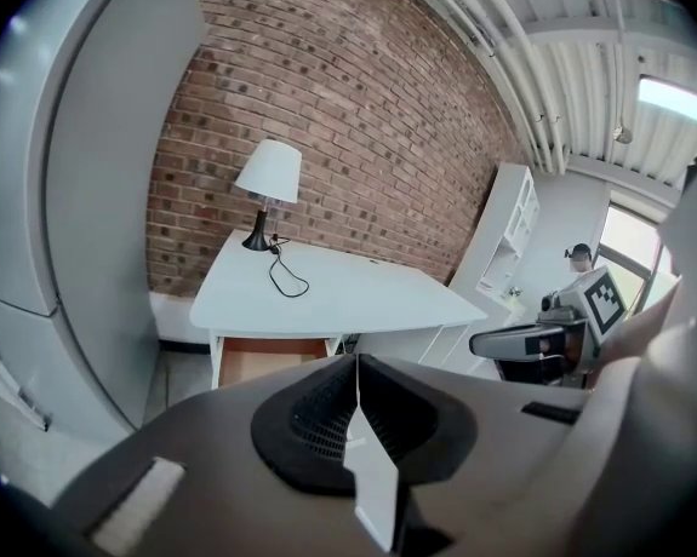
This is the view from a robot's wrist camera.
camera to the drawer at (272, 357) distance pls
(A) 74.8 centimeters (B) 25.5 centimeters (C) 36.5 centimeters (D) 52.2 centimeters
D
camera to the surface at (296, 172) distance pls
(A) 54.5 centimeters (B) 11.4 centimeters (C) 24.9 centimeters
A
camera to the surface at (190, 336) distance pls
(A) 53.8 centimeters (B) 81.1 centimeters (C) 122.2 centimeters (D) 35.7 centimeters
B
camera to the surface at (230, 246) distance pls
(A) 56.4 centimeters (B) 26.3 centimeters (C) 12.2 centimeters
A
camera to the surface at (417, 136) distance pls
(A) 39.5 centimeters (B) 18.0 centimeters (C) 188.7 centimeters (D) 86.3 centimeters
D
camera to the surface at (336, 188) distance pls
(A) 389.4 centimeters (B) 84.3 centimeters (C) 181.2 centimeters
B
I need to know: is the surface at (496, 206) over 300 centimeters from the camera?
(A) No (B) Yes
A
Can you tell if the surface at (451, 253) is more than 60 centimeters away from the camera?
(A) No (B) Yes
B
